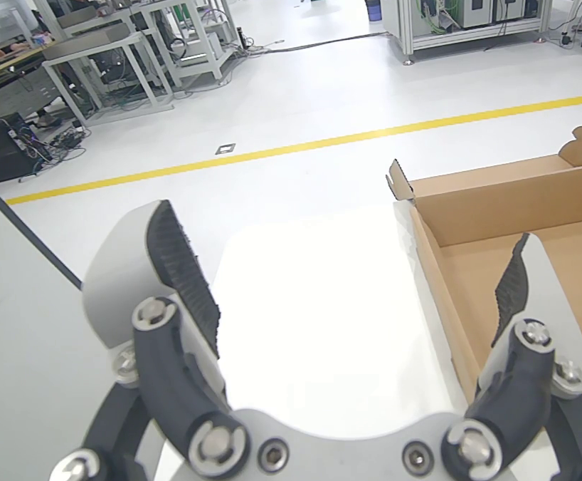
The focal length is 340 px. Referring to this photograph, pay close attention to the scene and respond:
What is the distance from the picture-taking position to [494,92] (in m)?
2.01

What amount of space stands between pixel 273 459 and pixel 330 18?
556.1 centimetres

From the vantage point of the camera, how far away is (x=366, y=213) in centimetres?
46.0

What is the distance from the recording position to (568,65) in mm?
2010

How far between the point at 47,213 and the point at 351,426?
2.65m

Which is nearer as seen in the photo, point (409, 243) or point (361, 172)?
point (409, 243)

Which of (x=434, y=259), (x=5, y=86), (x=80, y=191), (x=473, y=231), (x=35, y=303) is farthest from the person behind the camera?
(x=5, y=86)

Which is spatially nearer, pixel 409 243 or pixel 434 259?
pixel 434 259

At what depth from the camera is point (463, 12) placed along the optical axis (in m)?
2.44

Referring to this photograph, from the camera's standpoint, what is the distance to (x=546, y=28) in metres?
2.40

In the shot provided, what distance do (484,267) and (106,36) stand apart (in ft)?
12.79

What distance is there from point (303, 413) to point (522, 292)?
25.8 cm

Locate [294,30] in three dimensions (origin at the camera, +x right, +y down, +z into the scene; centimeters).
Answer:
(3.3, -288.3, 450.6)

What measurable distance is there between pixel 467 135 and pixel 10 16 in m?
4.28

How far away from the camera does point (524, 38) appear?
2.52 m

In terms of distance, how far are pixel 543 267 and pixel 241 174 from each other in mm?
2042

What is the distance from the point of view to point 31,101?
134.25 inches

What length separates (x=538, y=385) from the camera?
0.220 feet

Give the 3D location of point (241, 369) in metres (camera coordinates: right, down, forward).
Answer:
(-0.048, 0.127, 0.353)

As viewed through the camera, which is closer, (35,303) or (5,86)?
(35,303)

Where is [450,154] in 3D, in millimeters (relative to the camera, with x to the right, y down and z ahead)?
(830, -451, 1663)

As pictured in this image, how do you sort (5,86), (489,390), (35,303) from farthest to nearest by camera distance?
(5,86) > (35,303) > (489,390)

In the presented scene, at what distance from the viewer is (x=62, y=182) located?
269.0 centimetres
